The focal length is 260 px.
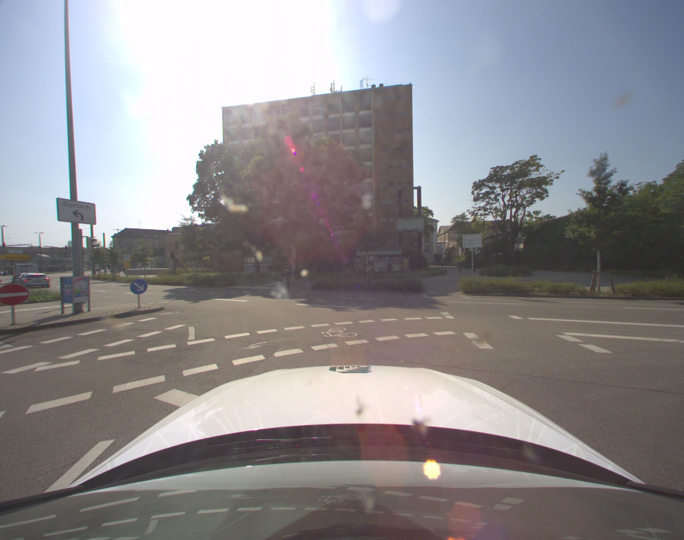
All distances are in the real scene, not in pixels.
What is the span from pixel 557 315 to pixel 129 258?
41.0 m

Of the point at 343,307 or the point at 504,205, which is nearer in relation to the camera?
the point at 343,307

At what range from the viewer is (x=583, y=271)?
81.5 feet

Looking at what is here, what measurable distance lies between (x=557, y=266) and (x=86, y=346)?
3729 centimetres

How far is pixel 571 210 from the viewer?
13.3 metres

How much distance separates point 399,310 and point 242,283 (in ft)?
65.6

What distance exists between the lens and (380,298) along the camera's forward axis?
1320 centimetres

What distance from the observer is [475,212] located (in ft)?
139

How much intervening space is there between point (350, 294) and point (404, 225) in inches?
791

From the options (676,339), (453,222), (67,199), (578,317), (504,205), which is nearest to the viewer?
(676,339)

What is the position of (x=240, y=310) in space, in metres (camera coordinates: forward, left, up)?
(9.48, 3.95, -1.54)

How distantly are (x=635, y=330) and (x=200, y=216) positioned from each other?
124ft

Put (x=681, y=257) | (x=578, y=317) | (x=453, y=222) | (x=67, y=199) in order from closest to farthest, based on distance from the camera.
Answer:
(x=578, y=317) < (x=67, y=199) < (x=681, y=257) < (x=453, y=222)

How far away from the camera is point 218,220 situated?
107 feet

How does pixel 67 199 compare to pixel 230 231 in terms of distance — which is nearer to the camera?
pixel 67 199

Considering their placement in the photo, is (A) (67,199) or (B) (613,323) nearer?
(B) (613,323)

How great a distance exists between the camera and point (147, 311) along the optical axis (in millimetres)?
9516

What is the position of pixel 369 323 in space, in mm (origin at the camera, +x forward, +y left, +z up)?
(7185, -648, -1513)

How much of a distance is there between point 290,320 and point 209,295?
10.5 meters

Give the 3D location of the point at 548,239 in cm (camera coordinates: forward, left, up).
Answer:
(3104, -2442, 347)

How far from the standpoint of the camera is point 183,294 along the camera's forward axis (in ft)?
53.8

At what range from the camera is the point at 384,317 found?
25.9 feet

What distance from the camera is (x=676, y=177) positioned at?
678 inches
